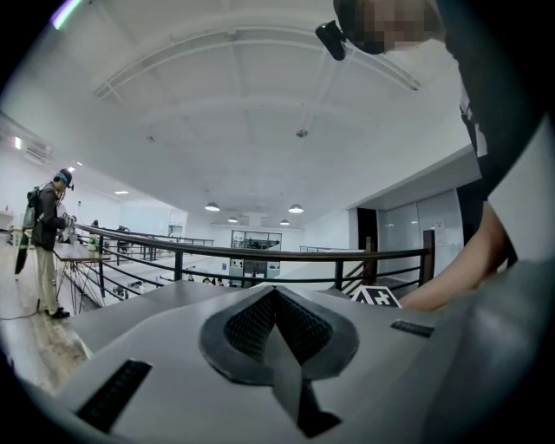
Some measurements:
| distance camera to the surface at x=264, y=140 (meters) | 2.883 |
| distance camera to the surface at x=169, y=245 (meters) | 0.987 |
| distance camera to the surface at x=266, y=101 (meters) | 1.895 |
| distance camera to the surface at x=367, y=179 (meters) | 2.513 |
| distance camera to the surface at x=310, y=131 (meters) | 2.548 |
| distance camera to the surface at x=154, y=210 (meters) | 4.668 |
